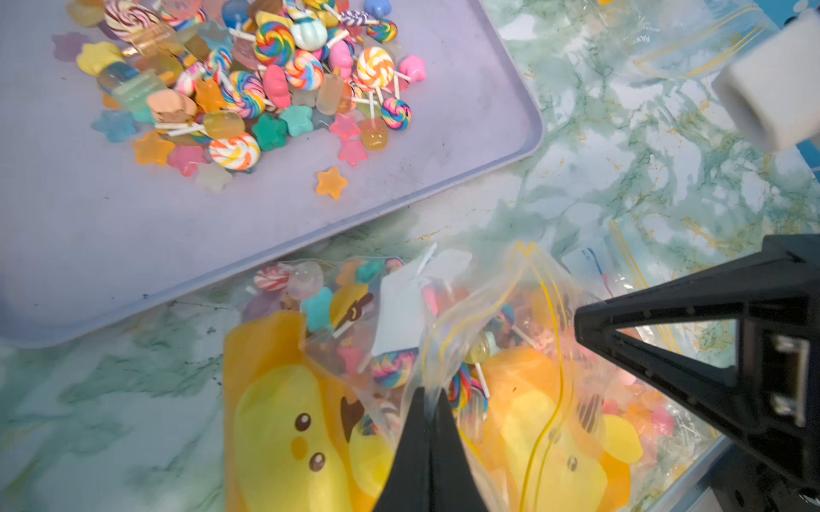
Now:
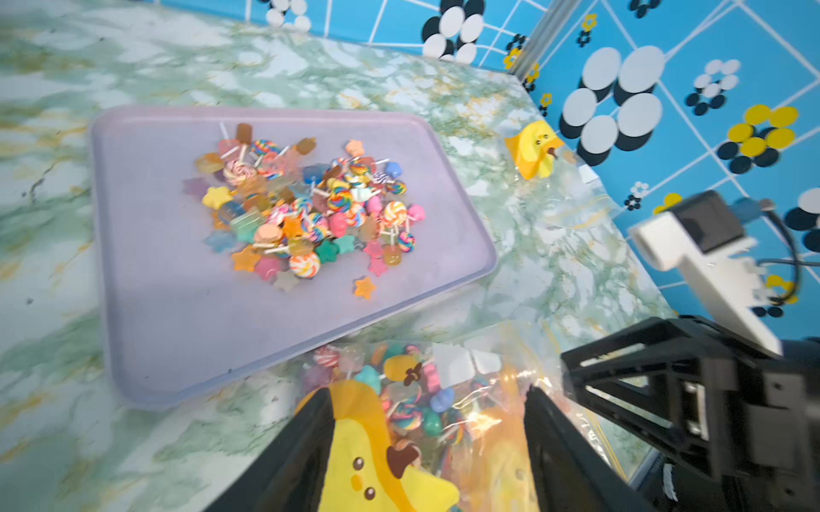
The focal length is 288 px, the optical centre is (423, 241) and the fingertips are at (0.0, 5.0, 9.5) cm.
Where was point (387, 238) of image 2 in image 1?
[365, 109]
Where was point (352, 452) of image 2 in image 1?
[291, 408]
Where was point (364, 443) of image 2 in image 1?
[310, 395]
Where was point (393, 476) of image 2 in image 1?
[344, 439]
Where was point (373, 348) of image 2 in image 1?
[341, 267]
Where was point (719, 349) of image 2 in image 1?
out of view
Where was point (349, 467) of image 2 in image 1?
[287, 428]
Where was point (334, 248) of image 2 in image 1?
[280, 127]
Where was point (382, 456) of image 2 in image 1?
[335, 412]
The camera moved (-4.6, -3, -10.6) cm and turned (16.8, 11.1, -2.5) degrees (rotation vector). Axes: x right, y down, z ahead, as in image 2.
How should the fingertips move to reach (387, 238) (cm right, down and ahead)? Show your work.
Match in image 1: (365, 109)
Lens distortion: small
With the camera's turn undone = (365, 109) rotated by (-16.8, -11.1, 2.5) degrees = (315, 194)
Shift in x = 315 − 387 = -72 px
Pixels from centre = 315 − 423 = -108 px
Depth = (focal length × move right − pixels from centre × move ahead) ÷ shift = (288 × (-4.6) − (-108) × (-10.6)) ÷ (-72) = (-1324.8 − 1144.8) ÷ (-72) = -2469.6 ÷ (-72) = 34.3 cm
Right of the camera = (x − centre x) × depth ÷ focal length = (387 − 423) × 34.3 ÷ 288 = -4.3 cm
Down from the camera = (y − centre y) × depth ÷ focal length = (238 − 241) × 34.3 ÷ 288 = -0.4 cm
From the fingertips = (right, down, depth) − fingertips = (-4.3, -0.4, 34.3) − (0.0, 5.0, 9.5) = (-4.3, -5.4, 24.8) cm
Would the fingertips close on that exact spot? no
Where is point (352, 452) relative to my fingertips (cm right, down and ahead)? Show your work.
Match in image 1: (291, 408)
Lens distortion: small
With the camera's turn undone = (291, 408) rotated by (-16.8, -11.1, 2.5) degrees = (148, 579)
Shift in x = 148 − 352 = -204 px
Pixels from centre = 148 − 423 = -275 px
Depth = (focal length × move right − pixels from centre × move ahead) ÷ shift = (288 × (-4.6) − (-275) × (-10.6)) ÷ (-204) = (-1324.8 − 2915) ÷ (-204) = -4239.8 ÷ (-204) = 20.8 cm
Right of the camera ≈ -5.1 cm
Down from the camera ≈ 14.4 cm
From the fingertips = (right, down, depth) − fingertips = (-5.1, 14.4, 20.8) − (0.0, 5.0, 9.5) = (-5.1, 9.4, 11.3) cm
Would the fingertips close on that exact spot? no
